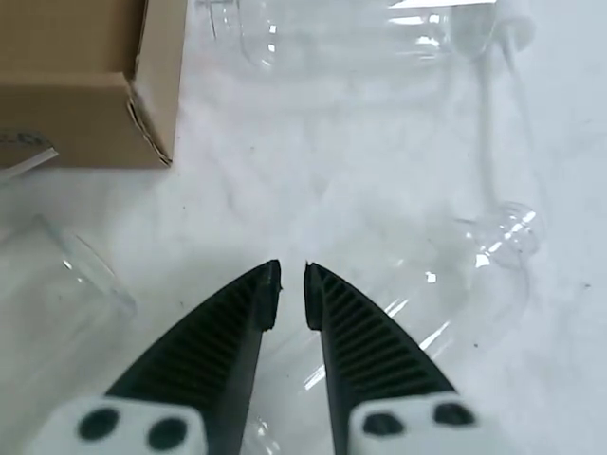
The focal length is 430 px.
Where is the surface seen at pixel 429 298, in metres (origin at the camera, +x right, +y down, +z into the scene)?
(0.054, 0.033, 0.198)

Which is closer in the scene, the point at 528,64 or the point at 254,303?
the point at 254,303

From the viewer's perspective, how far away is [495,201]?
0.218 m

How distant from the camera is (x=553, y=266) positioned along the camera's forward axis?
0.679ft

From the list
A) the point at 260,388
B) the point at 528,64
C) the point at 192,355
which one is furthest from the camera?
the point at 528,64

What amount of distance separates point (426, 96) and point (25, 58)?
202 millimetres

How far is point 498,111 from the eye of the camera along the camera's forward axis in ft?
0.774

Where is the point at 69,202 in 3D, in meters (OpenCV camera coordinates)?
(-0.110, -0.012, 0.195)

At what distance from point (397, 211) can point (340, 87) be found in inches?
3.01

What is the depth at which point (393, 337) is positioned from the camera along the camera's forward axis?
0.345ft

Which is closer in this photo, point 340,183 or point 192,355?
point 192,355

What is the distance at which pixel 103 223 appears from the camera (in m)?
0.194

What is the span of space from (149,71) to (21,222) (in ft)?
0.297

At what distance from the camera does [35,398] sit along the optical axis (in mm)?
167

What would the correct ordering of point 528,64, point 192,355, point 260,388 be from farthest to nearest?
point 528,64 > point 260,388 > point 192,355

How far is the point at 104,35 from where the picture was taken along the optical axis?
0.692 feet

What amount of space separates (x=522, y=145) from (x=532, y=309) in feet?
0.289

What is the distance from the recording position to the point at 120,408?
77 mm

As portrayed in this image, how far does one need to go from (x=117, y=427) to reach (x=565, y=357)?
193 millimetres

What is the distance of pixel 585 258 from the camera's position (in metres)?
0.211

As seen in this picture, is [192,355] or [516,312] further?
[516,312]

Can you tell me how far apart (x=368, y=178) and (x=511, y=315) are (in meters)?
0.093

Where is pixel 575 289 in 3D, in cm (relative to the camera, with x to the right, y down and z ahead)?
(12.6, 3.0, 20.5)
